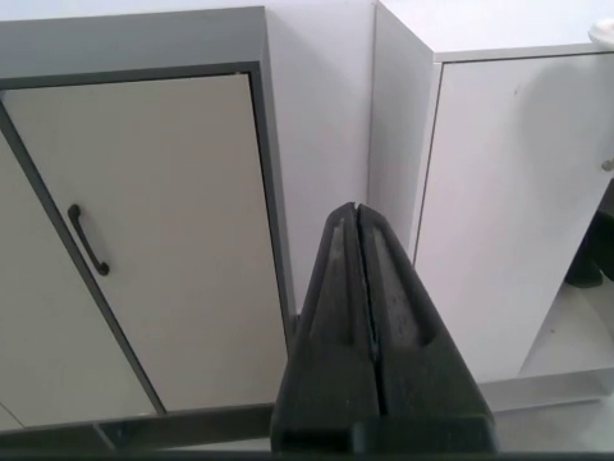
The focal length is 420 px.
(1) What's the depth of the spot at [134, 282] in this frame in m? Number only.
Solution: 0.523
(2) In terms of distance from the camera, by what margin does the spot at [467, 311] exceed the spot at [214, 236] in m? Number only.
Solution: 0.121
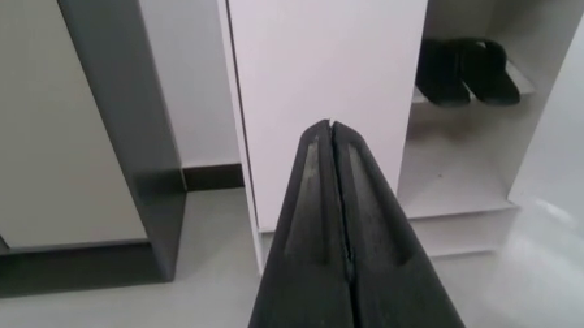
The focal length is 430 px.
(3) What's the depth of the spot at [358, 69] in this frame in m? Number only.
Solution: 0.528
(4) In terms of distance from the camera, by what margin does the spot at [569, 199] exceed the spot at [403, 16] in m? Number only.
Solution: 0.151
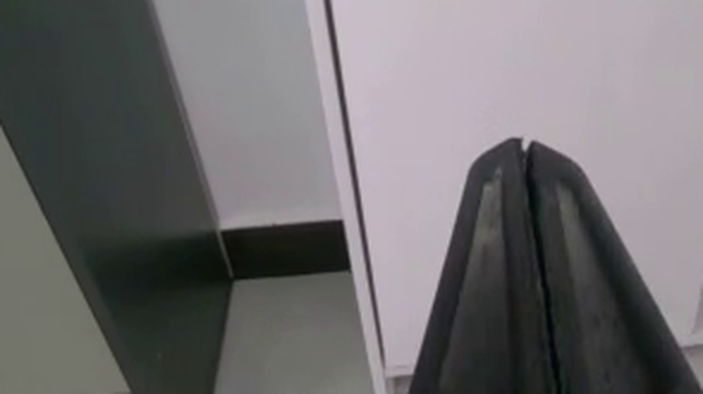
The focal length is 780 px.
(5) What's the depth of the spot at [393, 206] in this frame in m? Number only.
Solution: 0.471
